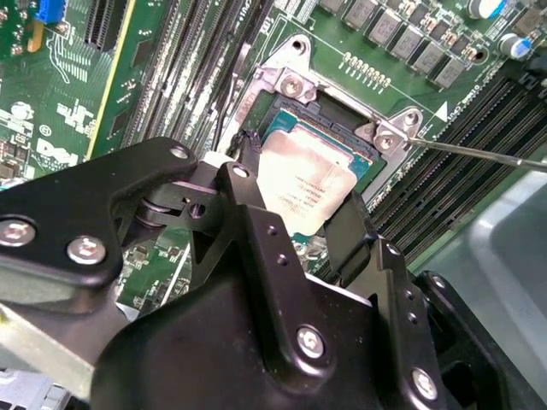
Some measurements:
The depth of pixel column 328, row 34 is 0.127 m.
Along the viewing axis, pixel column 59, row 67 lies beyond pixel column 33, row 196 by 0.074 m.
The segment joining pixel column 91, row 80 and pixel column 328, row 34 has a length of 0.099 m.
The distance from the camera to pixel column 326, row 269 is 0.191 m.
From where the picture was taken, pixel column 444, row 49 is about 0.126 m away.
The distance from the camera to pixel column 91, row 80 is 0.141 m.
